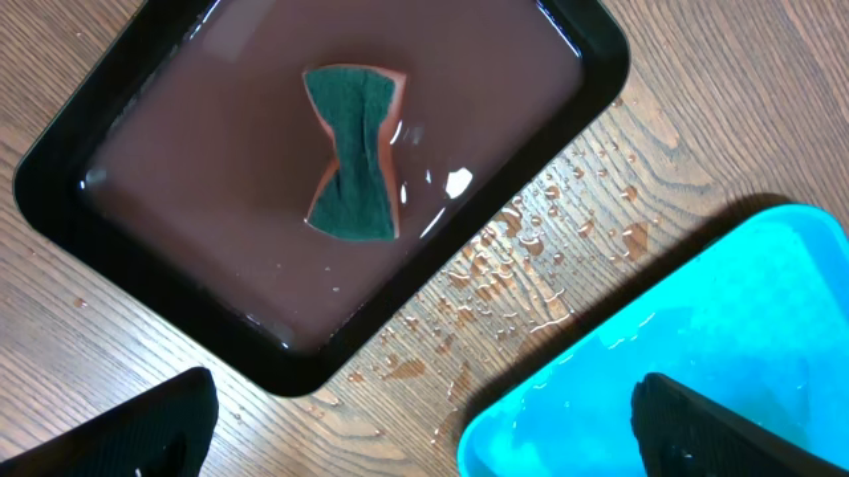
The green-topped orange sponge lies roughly 15.4 centimetres from the fingertips.
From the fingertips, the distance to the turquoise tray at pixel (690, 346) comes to 28.8 centimetres.
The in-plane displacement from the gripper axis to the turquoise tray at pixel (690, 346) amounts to 19.1 centimetres to the right and 13.1 centimetres down.
